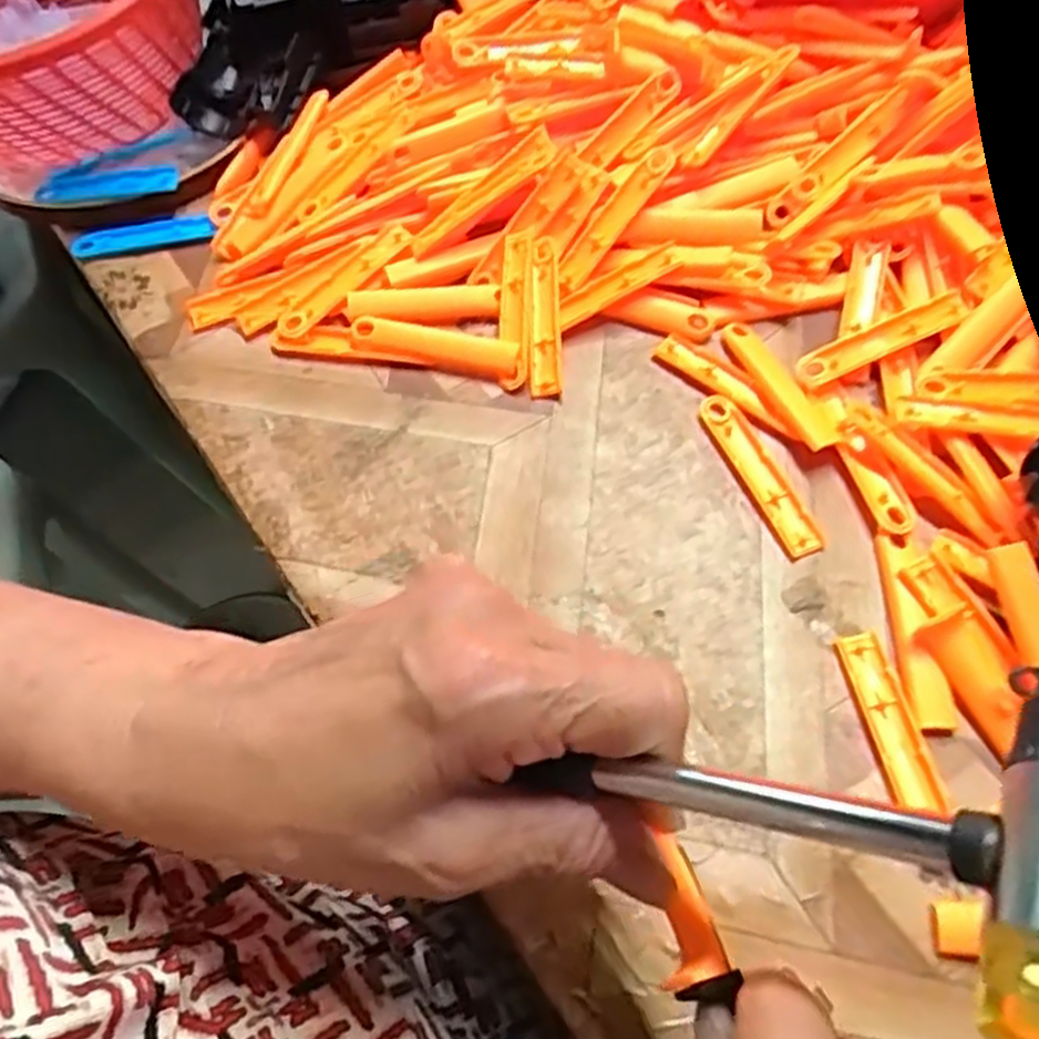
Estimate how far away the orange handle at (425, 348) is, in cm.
37.3
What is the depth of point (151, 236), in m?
0.41
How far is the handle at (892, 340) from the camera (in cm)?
34.6
